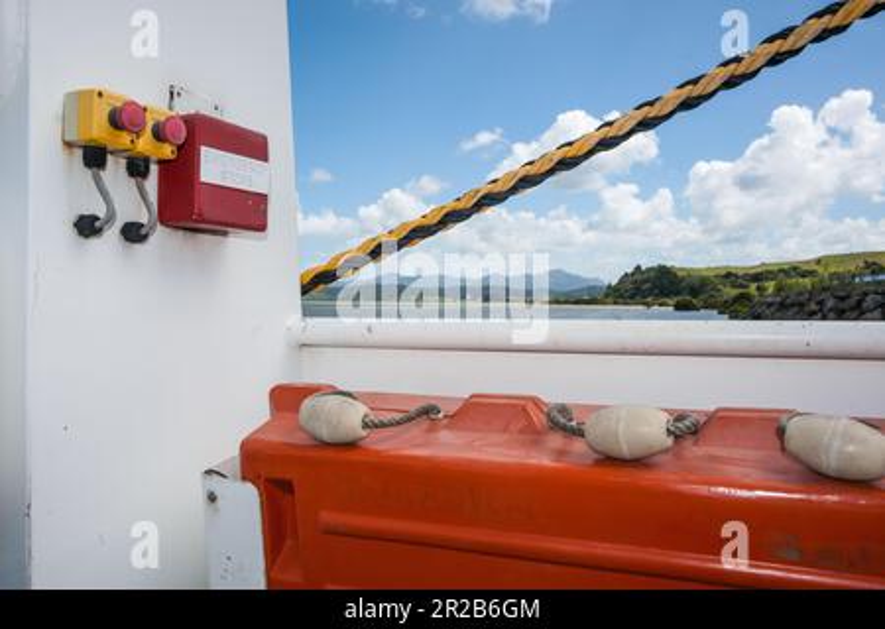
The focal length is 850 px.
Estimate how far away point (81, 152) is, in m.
1.408
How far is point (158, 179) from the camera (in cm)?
156.2
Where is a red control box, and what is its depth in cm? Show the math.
Pixel: (217, 179)
Edge pixels: (191, 228), (242, 128)
Size in the image = sqrt((242 - 191)^2 + (228 - 128)^2) = 112 px
Real size: about 21.0 cm
Distance = focal length * real size / size in the image = 850 * 21.0 / 112 = 159.4 cm
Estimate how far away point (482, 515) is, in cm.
122.4
